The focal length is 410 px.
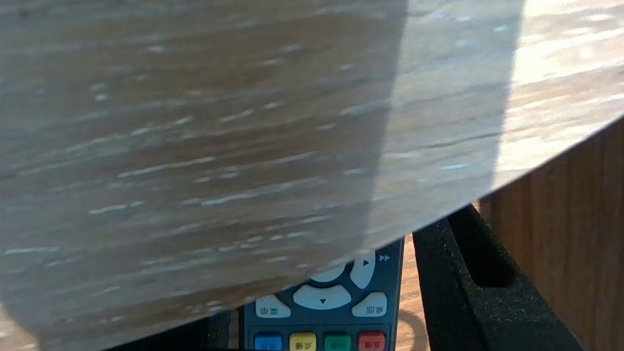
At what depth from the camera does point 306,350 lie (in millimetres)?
116

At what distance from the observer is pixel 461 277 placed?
0.082 meters

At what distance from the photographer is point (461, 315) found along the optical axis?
7.9 cm

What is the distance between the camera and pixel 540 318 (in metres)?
0.074

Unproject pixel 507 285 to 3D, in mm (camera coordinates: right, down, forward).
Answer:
(39, 22, 83)

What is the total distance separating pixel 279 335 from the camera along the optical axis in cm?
11.3

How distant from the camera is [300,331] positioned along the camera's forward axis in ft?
0.375

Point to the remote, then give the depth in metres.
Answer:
[321,333], 0.115 metres

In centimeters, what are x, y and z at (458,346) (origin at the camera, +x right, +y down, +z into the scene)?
(2.8, 3.3, 8.0)

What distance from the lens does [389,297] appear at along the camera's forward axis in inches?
4.55

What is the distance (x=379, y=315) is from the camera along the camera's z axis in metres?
0.115
